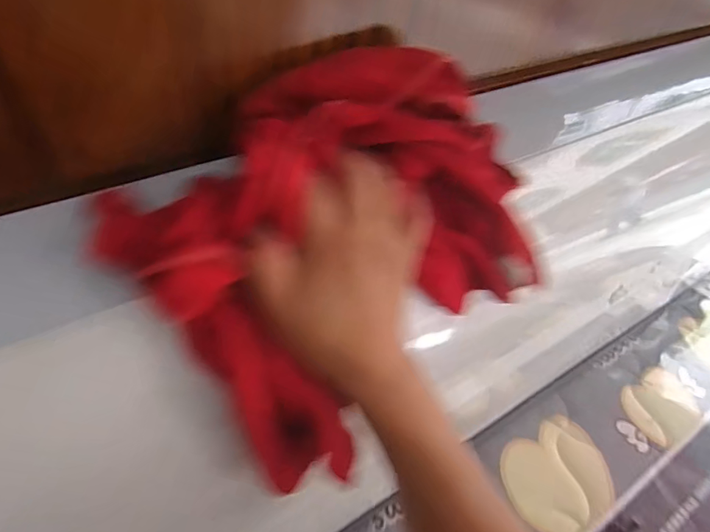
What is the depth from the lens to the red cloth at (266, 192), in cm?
26.5
